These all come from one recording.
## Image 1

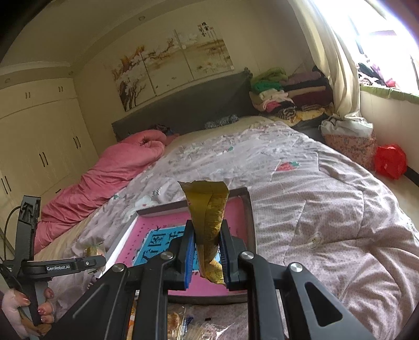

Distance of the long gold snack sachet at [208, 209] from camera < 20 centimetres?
Yes

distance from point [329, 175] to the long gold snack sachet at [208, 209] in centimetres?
35 centimetres

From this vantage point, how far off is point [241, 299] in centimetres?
15 centimetres

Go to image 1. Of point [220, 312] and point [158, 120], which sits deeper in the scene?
Point [158, 120]

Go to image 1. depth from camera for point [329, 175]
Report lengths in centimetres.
30 centimetres

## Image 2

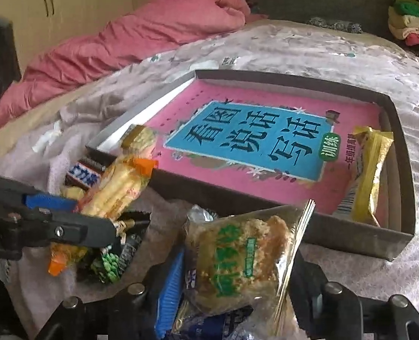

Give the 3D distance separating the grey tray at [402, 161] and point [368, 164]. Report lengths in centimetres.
5 centimetres

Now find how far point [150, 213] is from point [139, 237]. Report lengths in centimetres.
2 centimetres

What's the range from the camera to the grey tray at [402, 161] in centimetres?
14 centimetres

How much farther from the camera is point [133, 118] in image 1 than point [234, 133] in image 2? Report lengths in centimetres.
187 centimetres

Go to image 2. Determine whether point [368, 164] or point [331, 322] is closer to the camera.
Point [331, 322]

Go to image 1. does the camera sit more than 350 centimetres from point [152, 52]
No

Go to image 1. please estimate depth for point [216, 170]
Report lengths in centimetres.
58 centimetres

